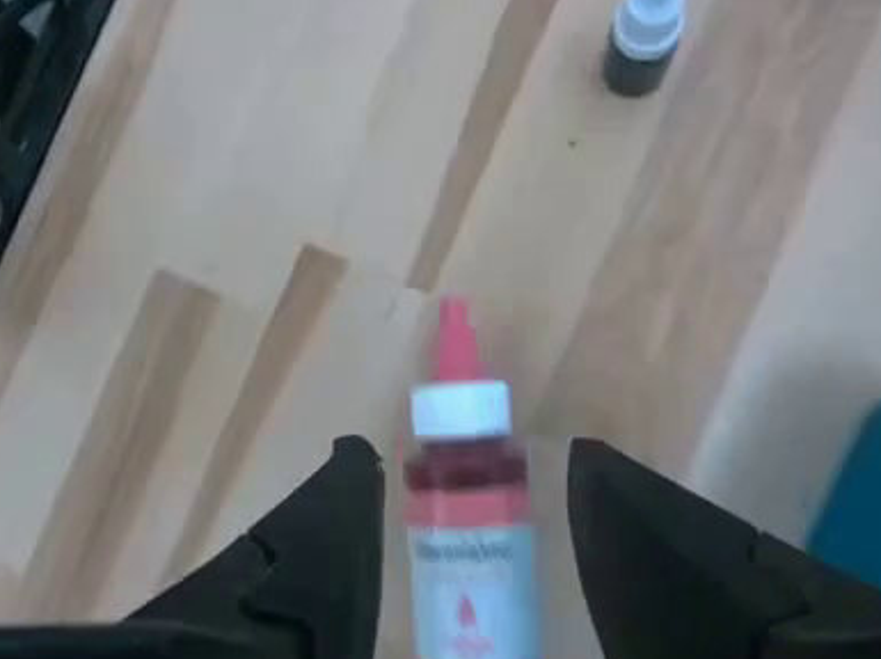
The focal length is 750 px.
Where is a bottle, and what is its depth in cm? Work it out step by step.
Pixel: (648, 12)
Opposite edges: (615, 22), (678, 43)
Size in the image = √((678 - 615)² + (43 - 22)²) = 66 px
Real size ≈ 1.7 cm
Depth = focal length · real size / size in the image = 750 · 1.7 / 66 = 19.3 cm
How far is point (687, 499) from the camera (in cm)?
8.3
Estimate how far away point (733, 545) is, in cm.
7.1
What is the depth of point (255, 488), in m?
0.234
